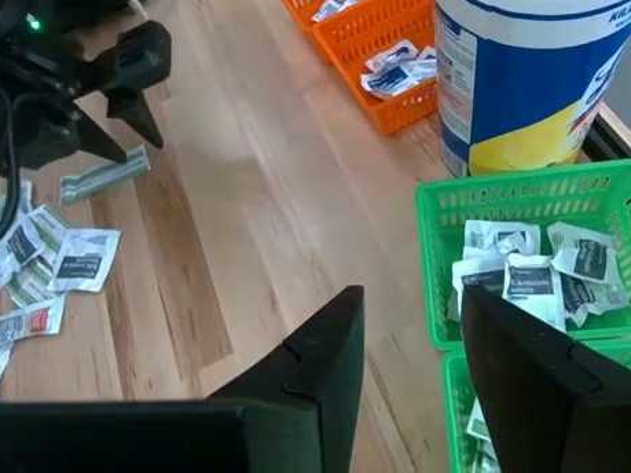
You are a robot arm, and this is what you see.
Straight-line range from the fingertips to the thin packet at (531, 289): 21.4 cm.
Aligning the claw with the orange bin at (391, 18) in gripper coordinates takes 0.2 cm to the right and 9.0 cm up.
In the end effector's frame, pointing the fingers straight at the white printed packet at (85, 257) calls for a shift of 26.2 cm to the left and 10.5 cm down.
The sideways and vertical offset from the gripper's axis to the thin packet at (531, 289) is 9.4 cm to the right and 9.1 cm down.
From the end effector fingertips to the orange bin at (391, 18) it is 36.8 cm.
